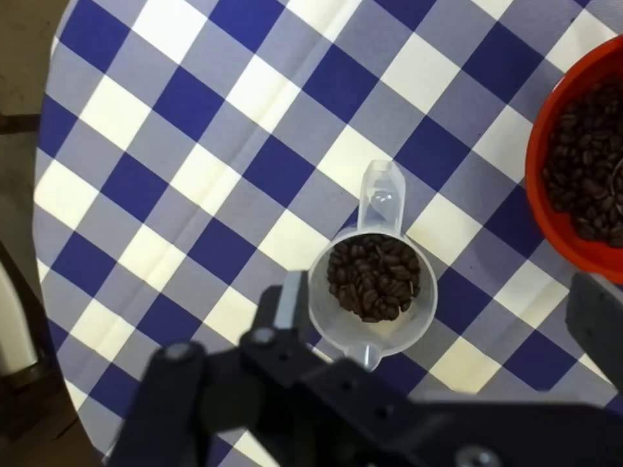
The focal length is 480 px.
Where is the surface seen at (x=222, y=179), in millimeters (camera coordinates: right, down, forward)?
(-69, -43, 380)

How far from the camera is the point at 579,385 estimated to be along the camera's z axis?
1.210ft

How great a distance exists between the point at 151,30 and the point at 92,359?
0.914 ft

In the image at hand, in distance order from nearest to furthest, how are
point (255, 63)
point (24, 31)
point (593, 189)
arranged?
point (593, 189) → point (255, 63) → point (24, 31)

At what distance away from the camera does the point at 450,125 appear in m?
0.346

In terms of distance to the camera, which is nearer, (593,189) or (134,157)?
(593,189)

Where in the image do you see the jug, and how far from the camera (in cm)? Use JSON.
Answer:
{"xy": [346, 331], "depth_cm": 35.8}

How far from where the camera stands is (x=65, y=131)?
39.1cm

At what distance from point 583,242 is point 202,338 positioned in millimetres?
308

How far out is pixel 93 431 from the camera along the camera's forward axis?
445 millimetres

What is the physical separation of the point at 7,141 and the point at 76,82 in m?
1.002

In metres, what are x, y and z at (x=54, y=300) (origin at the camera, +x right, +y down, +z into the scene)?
(-0.218, 0.057, 0.423)

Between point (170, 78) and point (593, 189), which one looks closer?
point (593, 189)

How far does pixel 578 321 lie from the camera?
149mm

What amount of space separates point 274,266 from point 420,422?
311 millimetres

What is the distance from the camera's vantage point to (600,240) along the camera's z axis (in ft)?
1.073

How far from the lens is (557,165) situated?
328 millimetres

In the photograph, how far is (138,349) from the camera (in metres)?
0.421
